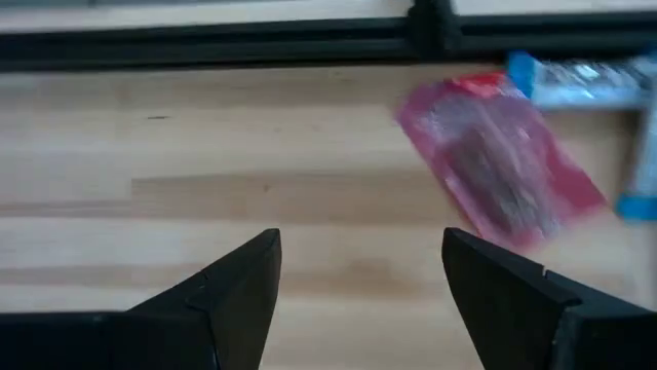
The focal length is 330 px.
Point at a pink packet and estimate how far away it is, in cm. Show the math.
Location: (497, 159)
Endpoints: (438, 82), (554, 233)
Size in pixels = sqrt((554 - 438)^2 + (233 - 82)^2) = 190 px
Physical size ≈ 11.0 cm
Distance from the camera = focal length * physical size / size in pixels = 330 * 11.0 / 190 = 19.1 cm
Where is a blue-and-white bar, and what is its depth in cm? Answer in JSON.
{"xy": [580, 78], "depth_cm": 18.1}
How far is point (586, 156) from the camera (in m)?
0.189
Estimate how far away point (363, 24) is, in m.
0.192
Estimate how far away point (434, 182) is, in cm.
19.7
